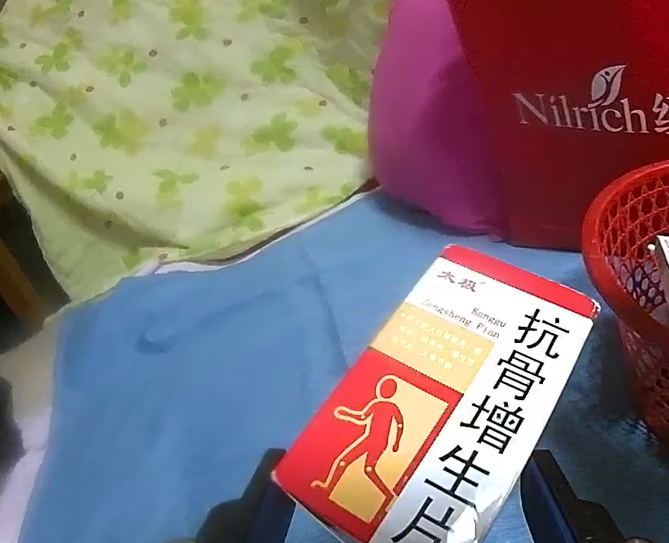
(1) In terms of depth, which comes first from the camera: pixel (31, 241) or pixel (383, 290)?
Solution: pixel (383, 290)
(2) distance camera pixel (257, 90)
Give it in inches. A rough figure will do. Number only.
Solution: 41
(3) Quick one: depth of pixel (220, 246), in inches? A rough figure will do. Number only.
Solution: 38
